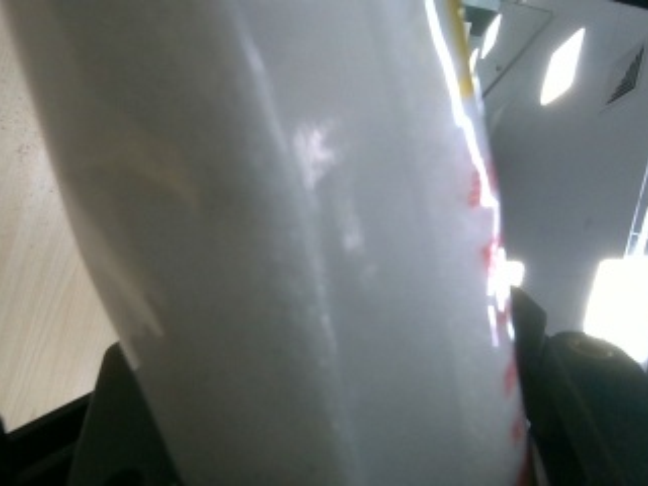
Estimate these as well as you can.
Say the depth of pixel column 5, row 98. Measure in m. Digits only. Answer: 0.183
How far away from the viewer does pixel column 642, row 100 sit (m)? Digits only. Answer: 1.050
How far are pixel column 561, row 179 and pixel column 541, row 92 from each other (m)? Digits only. Answer: 0.294
How far does pixel column 541, row 92 lie from the point of view of this shot (m)? Digits only. Answer: 1.365
So how far is pixel column 626, row 173 from pixel column 642, row 100 (m)? Digits only. Answer: 0.166
Next, the distance between pixel column 576, row 104 and pixel column 5, row 98. Measure in m. Digits only. Answer: 1.369
